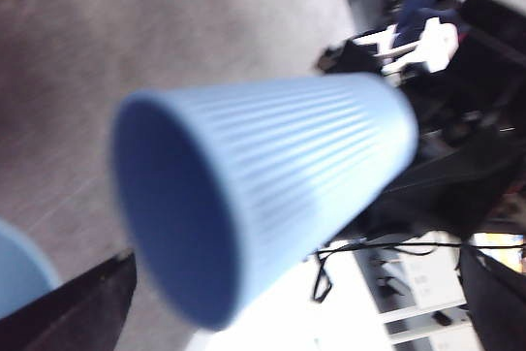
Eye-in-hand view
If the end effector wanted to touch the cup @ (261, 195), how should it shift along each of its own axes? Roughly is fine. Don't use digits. left nine millimetres, up twenty-seven millimetres and back fourteen millimetres
